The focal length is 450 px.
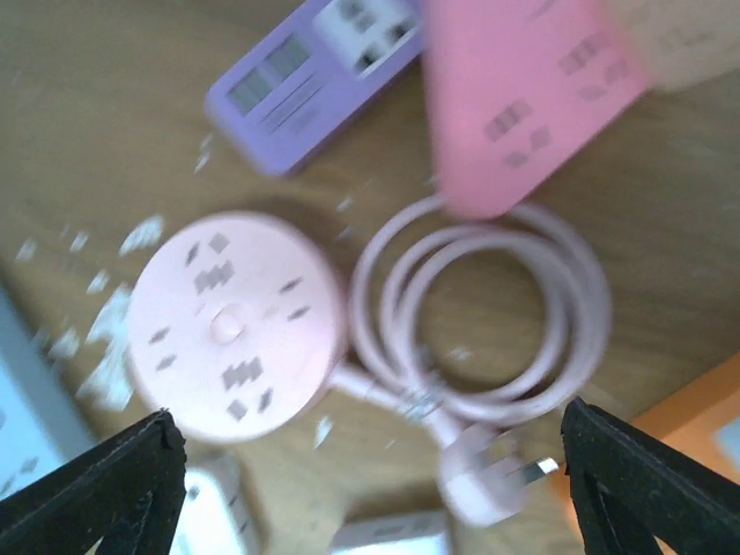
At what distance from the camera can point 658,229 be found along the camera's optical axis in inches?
8.11

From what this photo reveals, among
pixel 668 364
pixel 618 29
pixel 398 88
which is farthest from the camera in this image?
pixel 398 88

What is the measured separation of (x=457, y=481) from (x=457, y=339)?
0.064 meters

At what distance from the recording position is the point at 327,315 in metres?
0.195

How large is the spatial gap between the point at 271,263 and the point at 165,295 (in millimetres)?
52

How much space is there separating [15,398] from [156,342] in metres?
0.078

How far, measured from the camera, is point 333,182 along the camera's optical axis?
233 mm

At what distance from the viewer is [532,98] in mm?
178

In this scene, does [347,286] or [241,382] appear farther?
[347,286]

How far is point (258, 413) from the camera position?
0.195 m

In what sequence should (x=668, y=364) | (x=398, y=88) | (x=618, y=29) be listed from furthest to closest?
(x=398, y=88) > (x=668, y=364) > (x=618, y=29)

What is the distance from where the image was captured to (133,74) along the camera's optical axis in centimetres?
25.9

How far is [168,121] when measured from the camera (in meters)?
0.252

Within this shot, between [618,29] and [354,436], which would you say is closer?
[618,29]

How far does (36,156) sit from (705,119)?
357 mm

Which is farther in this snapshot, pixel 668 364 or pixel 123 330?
pixel 123 330

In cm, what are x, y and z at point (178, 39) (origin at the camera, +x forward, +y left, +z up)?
(25.8, 11.1, 13.8)

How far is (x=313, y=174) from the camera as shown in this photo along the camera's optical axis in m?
0.235

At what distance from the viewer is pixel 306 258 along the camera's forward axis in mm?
199

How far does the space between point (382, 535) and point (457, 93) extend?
184 millimetres

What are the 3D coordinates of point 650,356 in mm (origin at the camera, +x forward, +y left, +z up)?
(200, -124, -34)

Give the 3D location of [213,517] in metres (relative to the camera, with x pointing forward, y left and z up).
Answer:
(0.204, 0.072, -0.108)

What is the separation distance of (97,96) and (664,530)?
0.316 m
